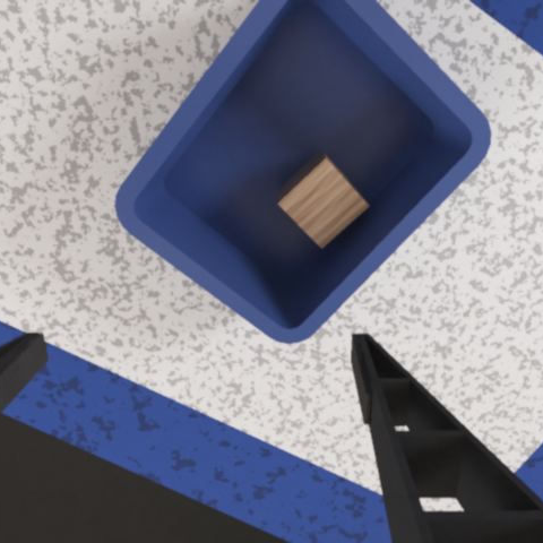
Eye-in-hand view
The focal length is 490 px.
**How far across, left or right, is the bin seen at (273,130) from the jaws (inches)?**
right by 0.6 inches

**left or right of the jaws: the cube seen at (321,199)
a. right
b. left**
a

**How far is the fingertip position from the spot at (199,413)?
a. 6.3 inches
b. 4.3 inches
c. 3.0 inches**
a

**my fingertips and the spot at (43,377): how far apart?
a. 7.1 inches
b. 3.4 inches
c. 1.7 inches
d. 14.6 inches**
a

